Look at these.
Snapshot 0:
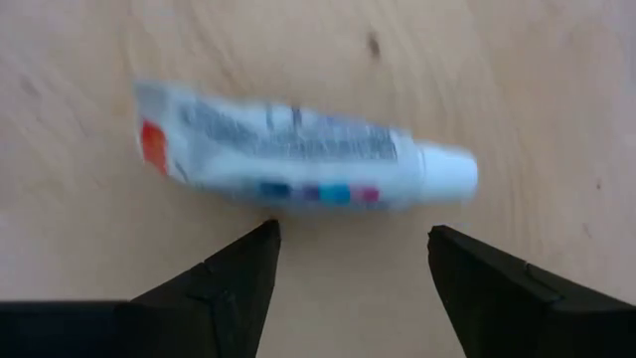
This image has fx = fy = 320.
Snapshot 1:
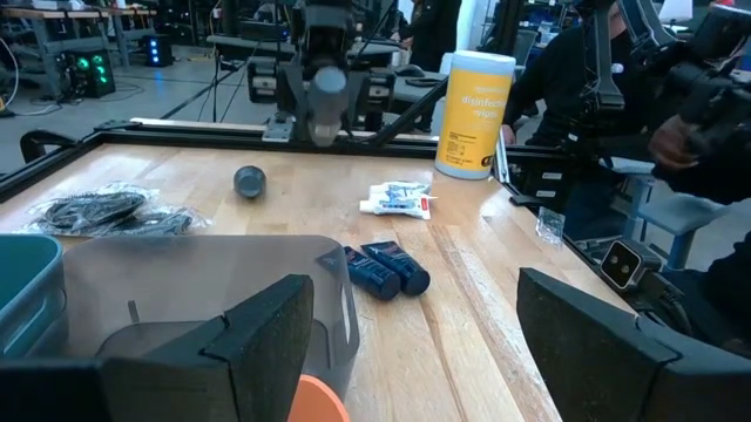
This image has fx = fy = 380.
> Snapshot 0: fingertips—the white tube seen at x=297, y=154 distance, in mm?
Distance is 35mm.
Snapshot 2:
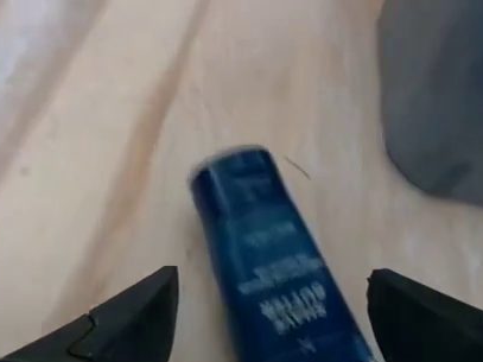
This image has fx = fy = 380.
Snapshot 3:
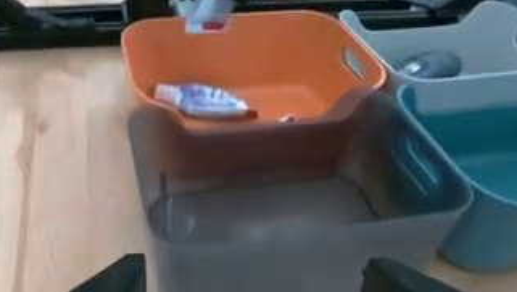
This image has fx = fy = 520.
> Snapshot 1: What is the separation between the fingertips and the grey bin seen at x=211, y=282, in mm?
Roughly 255mm.
